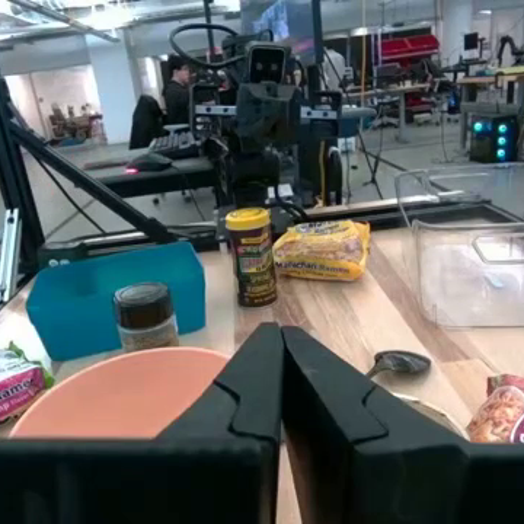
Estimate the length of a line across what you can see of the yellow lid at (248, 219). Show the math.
True size ≈ 4.8 cm
Edge pixels: (226, 219), (270, 219)
Size in the image = 270 - 226 = 44 px
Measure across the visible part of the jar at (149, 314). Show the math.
True size ≈ 4.2 cm
Edge pixels: (117, 319), (173, 312)
Size in the image = sqrt((173 - 117)^2 + (319 - 312)^2) = 56 px
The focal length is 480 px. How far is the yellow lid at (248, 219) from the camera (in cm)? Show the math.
Distance from the camera = focal length * true size / size in the image = 480 * 4.8 / 44 = 52.4 cm
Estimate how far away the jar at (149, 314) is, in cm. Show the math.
Distance from the camera = focal length * true size / size in the image = 480 * 4.2 / 56 = 36.0 cm
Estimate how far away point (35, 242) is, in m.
0.737
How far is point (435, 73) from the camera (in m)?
3.935
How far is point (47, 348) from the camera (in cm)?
47.4
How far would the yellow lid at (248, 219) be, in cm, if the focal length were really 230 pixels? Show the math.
Distance from the camera = focal length * true size / size in the image = 230 * 4.8 / 44 = 25.1 cm
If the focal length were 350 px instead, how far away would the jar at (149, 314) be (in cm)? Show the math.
Distance from the camera = focal length * true size / size in the image = 350 * 4.2 / 56 = 26.2 cm
